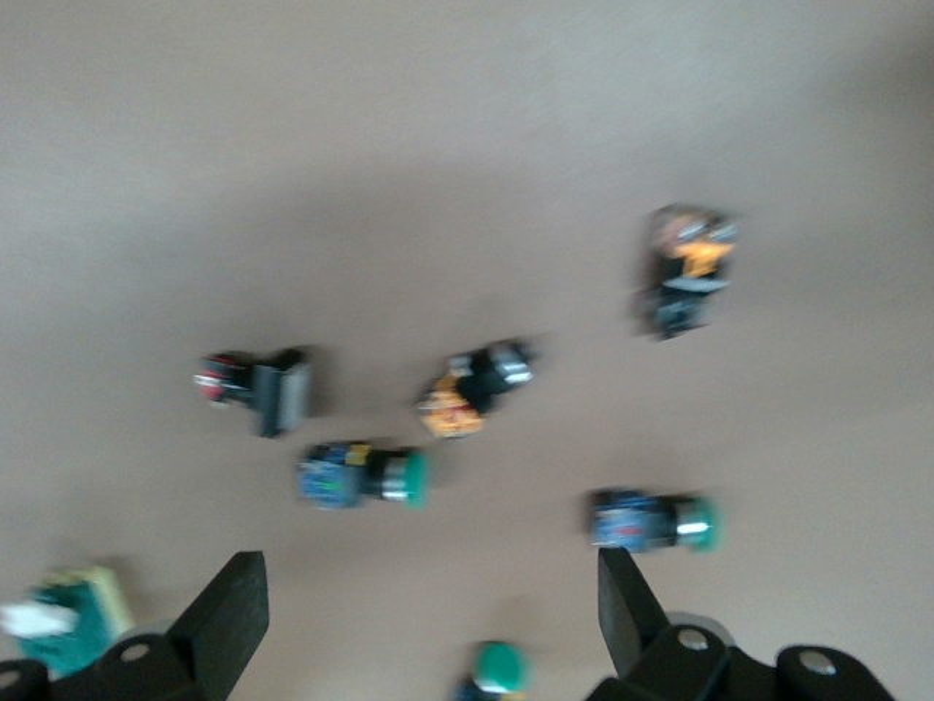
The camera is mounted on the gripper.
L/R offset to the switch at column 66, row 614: Left by 27 cm
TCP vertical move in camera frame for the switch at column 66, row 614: Down
